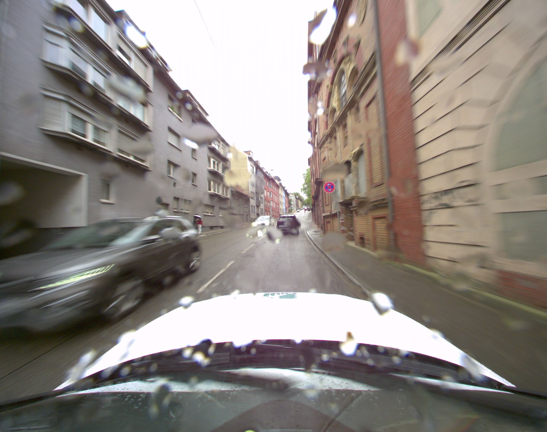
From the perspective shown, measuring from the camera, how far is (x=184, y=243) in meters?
5.10

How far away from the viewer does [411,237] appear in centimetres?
527

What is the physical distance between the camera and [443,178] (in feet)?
14.0

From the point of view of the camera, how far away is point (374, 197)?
7009mm

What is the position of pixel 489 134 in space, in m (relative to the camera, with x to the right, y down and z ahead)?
(3.51, -1.31, 3.38)

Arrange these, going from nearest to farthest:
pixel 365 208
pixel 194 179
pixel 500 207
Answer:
1. pixel 500 207
2. pixel 365 208
3. pixel 194 179

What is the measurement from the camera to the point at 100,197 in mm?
10343

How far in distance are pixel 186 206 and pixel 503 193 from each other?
20063 millimetres

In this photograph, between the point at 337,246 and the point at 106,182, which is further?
the point at 106,182

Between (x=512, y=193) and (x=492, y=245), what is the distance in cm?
89

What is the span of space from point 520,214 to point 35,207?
53.6 feet

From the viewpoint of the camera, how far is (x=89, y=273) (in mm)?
2973

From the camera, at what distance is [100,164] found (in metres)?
10.5

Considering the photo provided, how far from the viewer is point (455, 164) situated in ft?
13.1

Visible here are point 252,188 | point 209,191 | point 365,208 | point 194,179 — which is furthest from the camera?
point 252,188

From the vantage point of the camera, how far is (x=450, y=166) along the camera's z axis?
13.5 ft

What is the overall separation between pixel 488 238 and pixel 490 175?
1041mm

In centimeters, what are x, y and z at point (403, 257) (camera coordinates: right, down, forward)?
(350, 118, 567)

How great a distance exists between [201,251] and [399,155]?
20.7ft

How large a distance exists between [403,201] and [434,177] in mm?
1142

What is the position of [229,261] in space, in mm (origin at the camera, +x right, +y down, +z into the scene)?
(-1636, 1574, 6930)

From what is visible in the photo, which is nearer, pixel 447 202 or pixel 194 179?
pixel 447 202

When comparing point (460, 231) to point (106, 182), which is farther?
point (106, 182)
